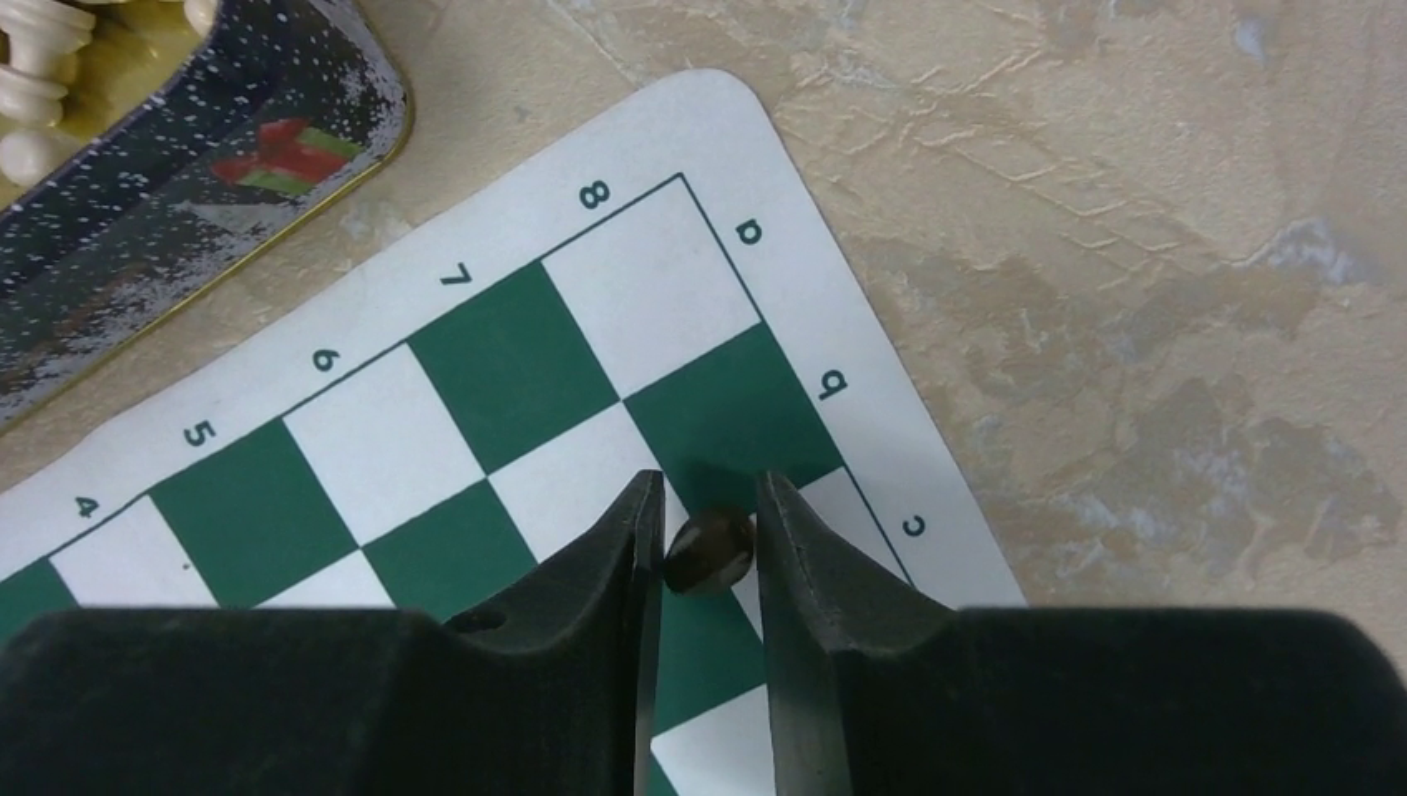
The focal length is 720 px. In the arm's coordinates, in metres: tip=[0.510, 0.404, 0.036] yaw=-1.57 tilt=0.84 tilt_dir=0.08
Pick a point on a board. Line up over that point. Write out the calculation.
Board: at (613, 324)
Going straight down, the gripper lands at: (714, 473)
Offset right in the picture ~ -0.023 m
Offset up in the picture ~ 0.033 m
Picture right, in the arm's axes = (cos(yaw), sin(yaw)) = (cos(-1.57), sin(-1.57)) = (0.001, -1.000)
Picture up, in the arm's axes = (-sin(yaw), cos(yaw)) = (1.000, 0.001)
Move = offset right * picture right + offset up * picture up = -0.023 * (0.001, -1.000) + 0.033 * (1.000, 0.001) = (0.033, 0.023) m
New position = tip + move = (0.510, 0.404) + (0.033, 0.023) = (0.543, 0.427) m
Distance to move = sqrt(0.033**2 + 0.023**2) = 0.040 m
Lined up before moving (within 0.02 m)? 0.040 >= 0.02, so no
